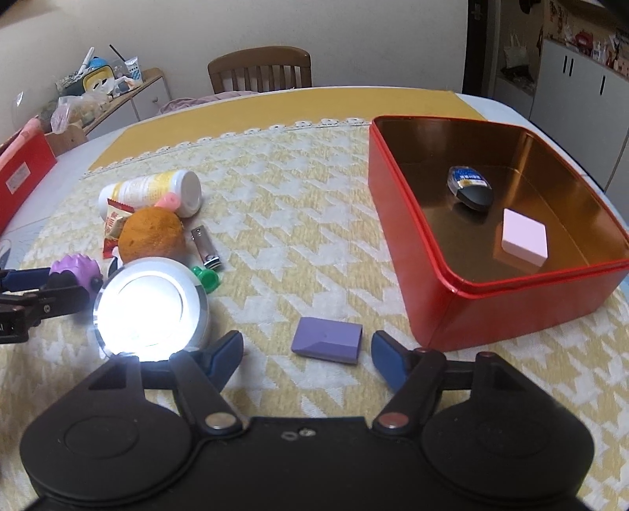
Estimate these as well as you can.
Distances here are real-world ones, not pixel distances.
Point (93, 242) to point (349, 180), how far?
28.3 centimeters
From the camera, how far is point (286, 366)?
16.3 centimeters
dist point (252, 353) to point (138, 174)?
31.4 centimeters
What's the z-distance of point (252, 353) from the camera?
17.0 centimeters
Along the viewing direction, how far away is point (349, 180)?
27.1 centimeters
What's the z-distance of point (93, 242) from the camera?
25.9 centimeters
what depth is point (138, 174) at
33.5 centimeters
